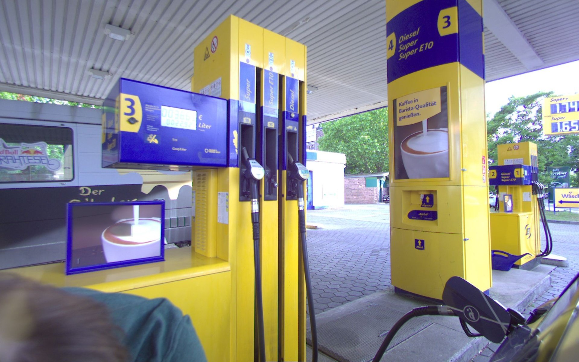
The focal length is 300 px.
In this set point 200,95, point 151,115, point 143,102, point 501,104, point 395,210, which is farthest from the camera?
point 501,104

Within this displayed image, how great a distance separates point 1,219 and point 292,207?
8044 mm

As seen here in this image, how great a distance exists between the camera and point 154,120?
1.20m

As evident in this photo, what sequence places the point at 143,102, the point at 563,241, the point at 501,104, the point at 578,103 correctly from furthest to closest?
1. the point at 501,104
2. the point at 578,103
3. the point at 563,241
4. the point at 143,102

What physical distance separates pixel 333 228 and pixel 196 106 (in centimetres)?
987

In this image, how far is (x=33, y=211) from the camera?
4.07 m

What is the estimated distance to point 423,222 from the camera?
15.0 m

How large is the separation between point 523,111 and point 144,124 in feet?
101

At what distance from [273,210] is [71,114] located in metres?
6.89

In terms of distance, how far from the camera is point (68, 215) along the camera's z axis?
14.0 feet

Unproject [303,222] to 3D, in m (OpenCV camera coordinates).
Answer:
(0.84, 1.98, 13.80)

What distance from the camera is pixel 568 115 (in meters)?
16.2

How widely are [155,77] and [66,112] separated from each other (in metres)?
4.25

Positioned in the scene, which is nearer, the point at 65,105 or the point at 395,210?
the point at 395,210

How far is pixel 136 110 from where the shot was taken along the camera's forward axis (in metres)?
1.35

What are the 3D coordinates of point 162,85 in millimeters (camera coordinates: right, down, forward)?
(-508, -365, 1231)

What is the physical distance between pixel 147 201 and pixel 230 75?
158 inches

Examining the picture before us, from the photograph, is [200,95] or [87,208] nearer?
[200,95]

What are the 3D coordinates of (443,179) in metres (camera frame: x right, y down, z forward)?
(1.75, 0.02, 3.31)

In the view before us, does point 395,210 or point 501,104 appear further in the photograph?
point 501,104

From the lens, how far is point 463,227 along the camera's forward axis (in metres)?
12.9

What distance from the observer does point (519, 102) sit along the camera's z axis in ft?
73.0

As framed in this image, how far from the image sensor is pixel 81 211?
14.5ft
